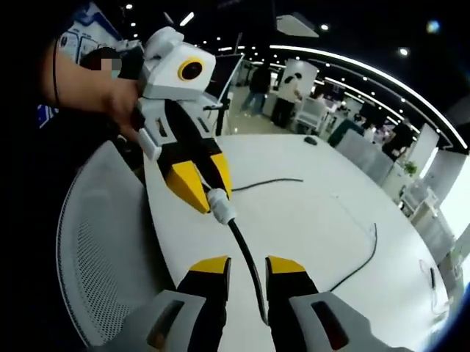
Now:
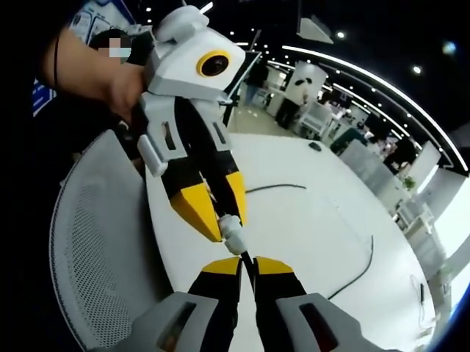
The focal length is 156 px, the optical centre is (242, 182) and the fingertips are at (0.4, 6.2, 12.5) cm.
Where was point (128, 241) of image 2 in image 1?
[131, 240]
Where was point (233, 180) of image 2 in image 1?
[217, 160]
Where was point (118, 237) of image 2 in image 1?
[122, 237]
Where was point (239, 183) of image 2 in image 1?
[223, 163]
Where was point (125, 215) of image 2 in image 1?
[128, 217]
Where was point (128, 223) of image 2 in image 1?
[131, 225]
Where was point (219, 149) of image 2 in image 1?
[203, 137]
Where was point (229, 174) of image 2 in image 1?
[213, 155]
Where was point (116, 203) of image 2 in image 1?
[119, 206]
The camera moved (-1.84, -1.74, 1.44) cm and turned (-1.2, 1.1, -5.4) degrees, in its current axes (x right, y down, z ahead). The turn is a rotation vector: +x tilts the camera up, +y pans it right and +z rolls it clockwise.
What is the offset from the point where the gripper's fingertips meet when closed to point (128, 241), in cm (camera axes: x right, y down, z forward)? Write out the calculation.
In image 1: (131, 240)
Lens distortion: too large to triangulate
Estimated depth ≈ 20.9 cm
Right of the camera ≈ -20.5 cm
Down from the camera ≈ 10.6 cm
From the fingertips = (right, down, depth) − fingertips = (-20.5, 10.6, 20.9) − (0.4, 6.2, 12.5) = (-20.9, 4.4, 8.4) cm
If I closed now, would that point be between the fingertips? no
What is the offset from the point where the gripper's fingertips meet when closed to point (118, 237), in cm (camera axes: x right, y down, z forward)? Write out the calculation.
In image 1: (122, 237)
Lens distortion: too large to triangulate
Estimated depth ≈ 18.9 cm
Right of the camera ≈ -21.0 cm
Down from the camera ≈ 9.4 cm
From the fingertips = (right, down, depth) − fingertips = (-21.0, 9.4, 18.9) − (0.4, 6.2, 12.5) = (-21.4, 3.2, 6.4) cm
If I closed now, would that point be between the fingertips? no
